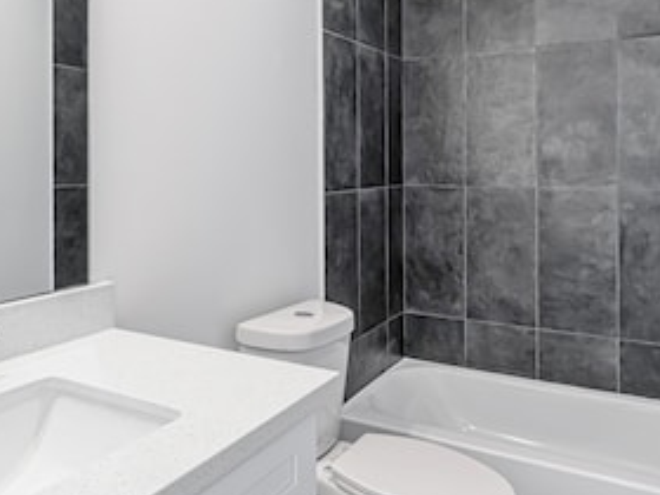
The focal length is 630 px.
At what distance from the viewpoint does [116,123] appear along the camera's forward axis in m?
1.35

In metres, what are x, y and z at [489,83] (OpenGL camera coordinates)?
(0.66, 0.69, -2.60)

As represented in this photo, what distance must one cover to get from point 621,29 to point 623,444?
1517 mm

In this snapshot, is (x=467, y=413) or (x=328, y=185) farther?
(x=467, y=413)

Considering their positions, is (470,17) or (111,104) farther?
(470,17)

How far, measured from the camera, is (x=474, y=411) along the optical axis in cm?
272

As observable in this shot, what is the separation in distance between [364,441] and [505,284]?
1.07 m

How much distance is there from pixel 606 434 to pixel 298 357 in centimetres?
139

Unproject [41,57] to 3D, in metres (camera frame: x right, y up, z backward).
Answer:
(-0.59, 0.38, -1.20)

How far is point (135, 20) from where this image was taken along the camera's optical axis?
136 cm

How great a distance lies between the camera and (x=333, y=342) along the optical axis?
184 centimetres

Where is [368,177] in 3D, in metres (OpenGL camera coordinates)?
(0.15, 0.29, -2.52)

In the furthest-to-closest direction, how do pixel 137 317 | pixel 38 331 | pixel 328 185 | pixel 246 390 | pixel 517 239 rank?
pixel 517 239, pixel 328 185, pixel 137 317, pixel 38 331, pixel 246 390

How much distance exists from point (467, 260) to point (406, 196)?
1.24ft

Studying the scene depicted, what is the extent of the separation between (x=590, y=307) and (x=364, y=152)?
105 cm

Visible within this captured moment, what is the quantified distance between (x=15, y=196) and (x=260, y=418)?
0.67 m

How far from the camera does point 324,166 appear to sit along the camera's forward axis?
85.4 inches

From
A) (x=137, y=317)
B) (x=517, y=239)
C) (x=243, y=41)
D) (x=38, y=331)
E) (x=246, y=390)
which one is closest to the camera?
(x=246, y=390)

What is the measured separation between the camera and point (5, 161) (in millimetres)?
1183

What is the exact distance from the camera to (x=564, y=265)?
258 centimetres

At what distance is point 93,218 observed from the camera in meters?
1.33

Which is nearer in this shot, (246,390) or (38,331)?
(246,390)

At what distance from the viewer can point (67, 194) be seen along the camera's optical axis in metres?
1.28
